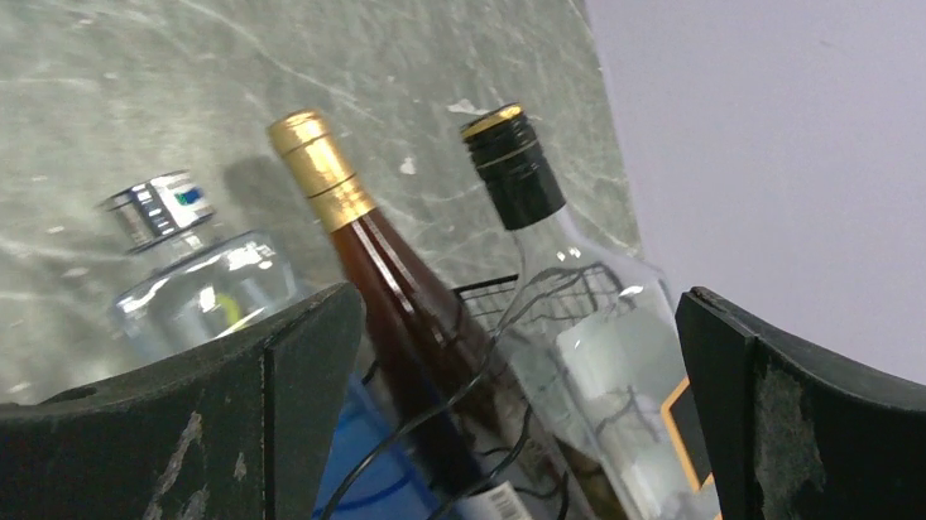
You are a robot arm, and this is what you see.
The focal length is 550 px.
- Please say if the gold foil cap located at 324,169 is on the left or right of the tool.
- left
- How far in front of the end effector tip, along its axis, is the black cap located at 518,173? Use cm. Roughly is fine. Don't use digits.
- seven centimetres
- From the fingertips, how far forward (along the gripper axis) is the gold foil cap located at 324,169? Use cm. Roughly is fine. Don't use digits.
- twelve centimetres
